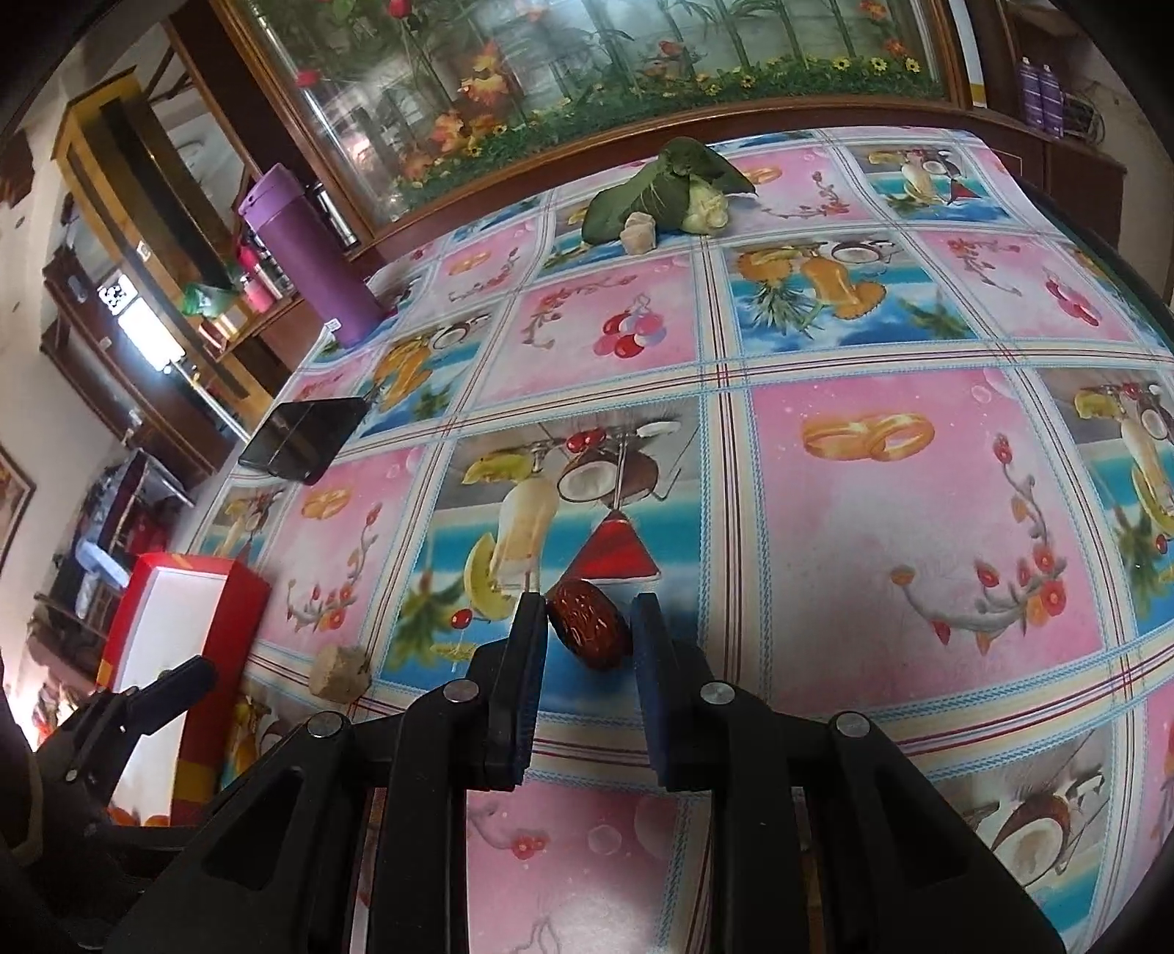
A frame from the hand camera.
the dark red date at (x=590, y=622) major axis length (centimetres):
3
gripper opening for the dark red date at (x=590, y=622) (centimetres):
2
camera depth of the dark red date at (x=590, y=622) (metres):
0.12
